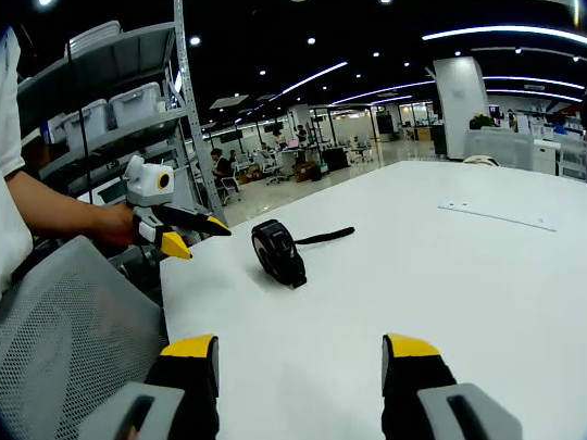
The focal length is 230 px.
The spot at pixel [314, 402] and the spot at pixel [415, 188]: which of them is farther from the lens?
spot at pixel [415, 188]

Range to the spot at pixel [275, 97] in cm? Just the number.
533.2

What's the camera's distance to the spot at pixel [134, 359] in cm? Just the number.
18.7

